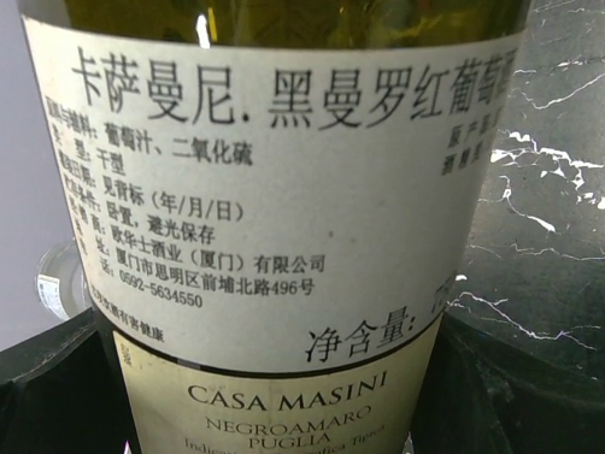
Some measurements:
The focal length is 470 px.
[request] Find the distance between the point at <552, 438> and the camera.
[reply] 6.3 cm
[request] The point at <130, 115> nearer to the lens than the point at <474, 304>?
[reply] yes
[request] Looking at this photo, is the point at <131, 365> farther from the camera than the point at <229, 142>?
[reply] yes
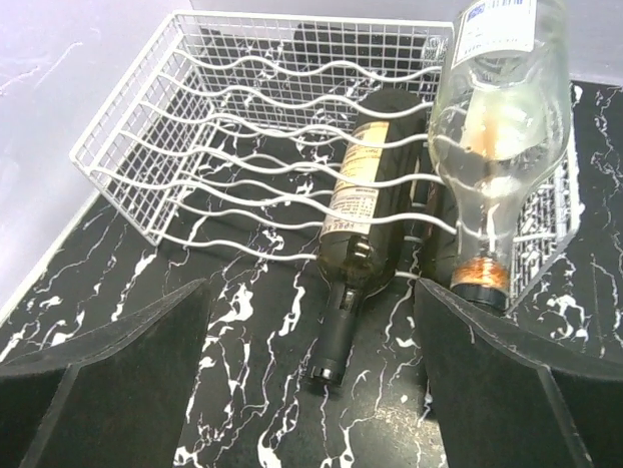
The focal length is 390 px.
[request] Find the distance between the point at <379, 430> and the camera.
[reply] 31.8 cm
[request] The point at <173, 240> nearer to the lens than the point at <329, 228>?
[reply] no
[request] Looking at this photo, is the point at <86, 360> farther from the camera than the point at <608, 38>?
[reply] no
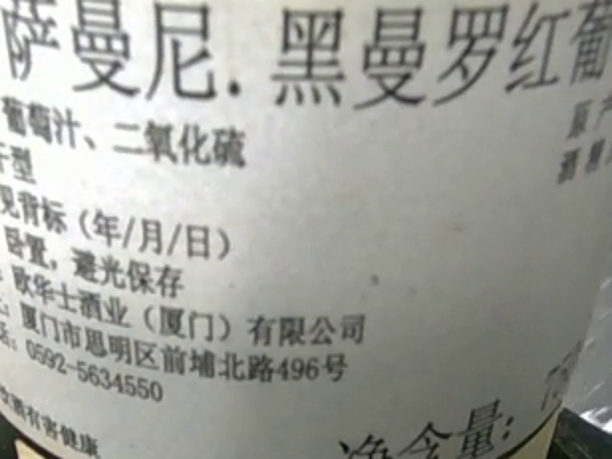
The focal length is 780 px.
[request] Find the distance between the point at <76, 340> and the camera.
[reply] 6.2 cm
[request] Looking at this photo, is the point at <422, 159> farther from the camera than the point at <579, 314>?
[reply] no
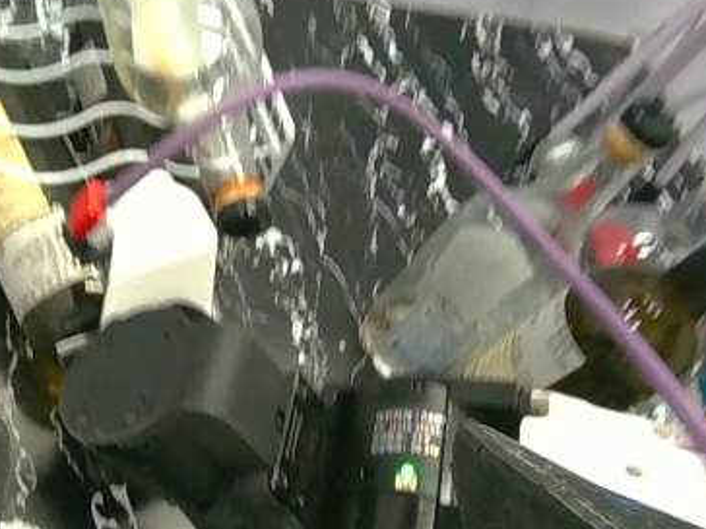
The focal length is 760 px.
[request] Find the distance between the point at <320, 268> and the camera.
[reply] 61.2 cm
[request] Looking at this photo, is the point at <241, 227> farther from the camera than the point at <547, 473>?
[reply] yes
